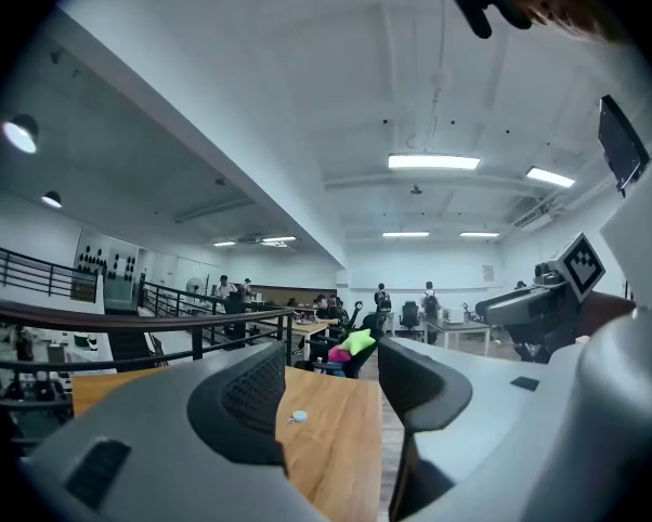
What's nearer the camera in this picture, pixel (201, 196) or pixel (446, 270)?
pixel (201, 196)
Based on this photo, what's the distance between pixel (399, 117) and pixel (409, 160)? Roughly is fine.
0.8 m
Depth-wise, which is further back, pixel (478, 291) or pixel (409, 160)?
pixel (478, 291)
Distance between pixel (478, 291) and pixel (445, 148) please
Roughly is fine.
4.6 m
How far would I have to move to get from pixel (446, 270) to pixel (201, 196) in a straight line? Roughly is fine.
7.4 m
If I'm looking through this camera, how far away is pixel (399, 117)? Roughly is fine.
1.7 m
